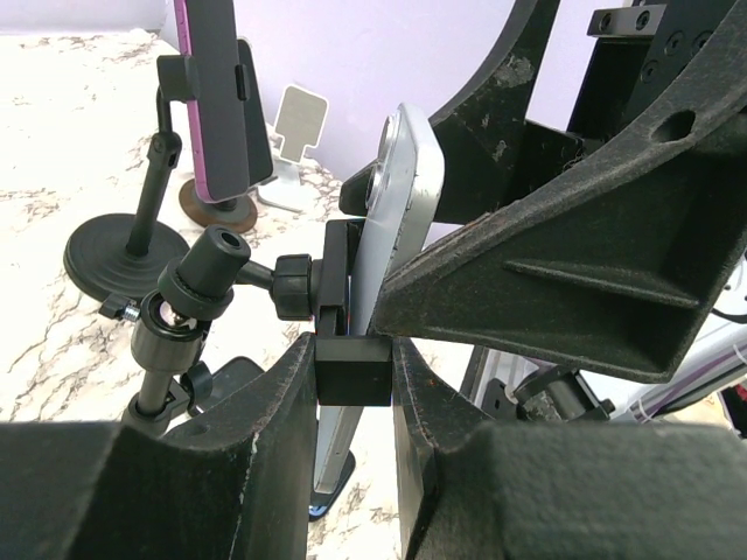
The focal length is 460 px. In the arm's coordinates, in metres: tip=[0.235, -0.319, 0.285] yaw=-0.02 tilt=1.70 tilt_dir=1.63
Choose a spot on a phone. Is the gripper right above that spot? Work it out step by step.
Phone: at (206, 23)
Going straight down, the gripper lands at: (356, 343)
Error right in the image ≈ -0.114 m
Error up in the image ≈ 0.232 m
Image right, in the arm's axes = (cos(yaw), sin(yaw)) = (cos(-0.02), sin(-0.02)) = (1.000, -0.020)
Image up, in the arm's axes = (-sin(yaw), cos(yaw)) = (0.020, 1.000)
Move = error right × image right + error up × image up = -0.114 × (1.000, -0.020) + 0.232 × (0.020, 1.000) = (-0.109, 0.234) m
Target = tip + move = (0.235, -0.319) + (-0.109, 0.234) = (0.126, -0.085) m
Length of the move = √((-0.109)² + 0.234²) = 0.258 m
Lined up (within 0.02 m)? 0.258 ≥ 0.02, so no
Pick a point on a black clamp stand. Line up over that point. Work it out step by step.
Black clamp stand: at (118, 253)
Going straight down, the gripper lands at: (356, 343)
Error right in the image ≈ -0.130 m
Error up in the image ≈ 0.235 m
Image right, in the arm's axes = (cos(yaw), sin(yaw)) = (cos(-0.02), sin(-0.02)) = (1.000, -0.020)
Image up, in the arm's axes = (-sin(yaw), cos(yaw)) = (0.020, 1.000)
Move = error right × image right + error up × image up = -0.130 × (1.000, -0.020) + 0.235 × (0.020, 1.000) = (-0.125, 0.238) m
Target = tip + move = (0.235, -0.319) + (-0.125, 0.238) = (0.110, -0.081) m
Length of the move = √((-0.125)² + 0.238²) = 0.269 m
Lined up already (within 0.02 m)? 0.269 ≥ 0.02, so no
